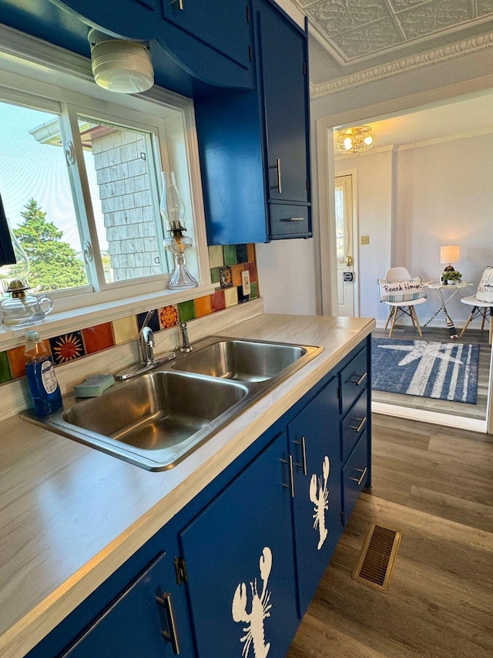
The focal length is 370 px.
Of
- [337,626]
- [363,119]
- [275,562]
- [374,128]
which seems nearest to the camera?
[275,562]

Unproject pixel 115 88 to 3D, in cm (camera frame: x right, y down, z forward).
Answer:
(-41, -75, 114)

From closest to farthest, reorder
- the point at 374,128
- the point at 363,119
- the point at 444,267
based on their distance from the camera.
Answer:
1. the point at 363,119
2. the point at 374,128
3. the point at 444,267

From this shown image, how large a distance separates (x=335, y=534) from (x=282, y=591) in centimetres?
50

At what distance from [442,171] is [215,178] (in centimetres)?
430

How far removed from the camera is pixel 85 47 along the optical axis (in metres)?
1.11

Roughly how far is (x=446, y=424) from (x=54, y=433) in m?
2.47

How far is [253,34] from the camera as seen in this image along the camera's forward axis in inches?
53.4

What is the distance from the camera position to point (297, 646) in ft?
4.09

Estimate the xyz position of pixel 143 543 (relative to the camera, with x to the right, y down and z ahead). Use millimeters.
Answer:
(-166, 345, 589)

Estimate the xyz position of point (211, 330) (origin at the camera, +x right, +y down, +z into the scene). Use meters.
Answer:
(-0.16, 0.01, 1.68)

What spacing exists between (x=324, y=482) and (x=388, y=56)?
231 centimetres

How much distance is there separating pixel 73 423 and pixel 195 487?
1.60ft

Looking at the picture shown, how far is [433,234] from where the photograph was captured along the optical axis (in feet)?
16.1

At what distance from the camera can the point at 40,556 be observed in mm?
523

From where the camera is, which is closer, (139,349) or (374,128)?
(139,349)

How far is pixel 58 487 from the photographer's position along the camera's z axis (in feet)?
2.22

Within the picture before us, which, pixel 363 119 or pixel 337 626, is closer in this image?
pixel 337 626

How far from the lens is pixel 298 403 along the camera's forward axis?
3.63ft

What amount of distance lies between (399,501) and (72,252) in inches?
74.4

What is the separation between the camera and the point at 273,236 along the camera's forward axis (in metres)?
1.53

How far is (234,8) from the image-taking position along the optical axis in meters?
1.25

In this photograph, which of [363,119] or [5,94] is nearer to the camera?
[5,94]
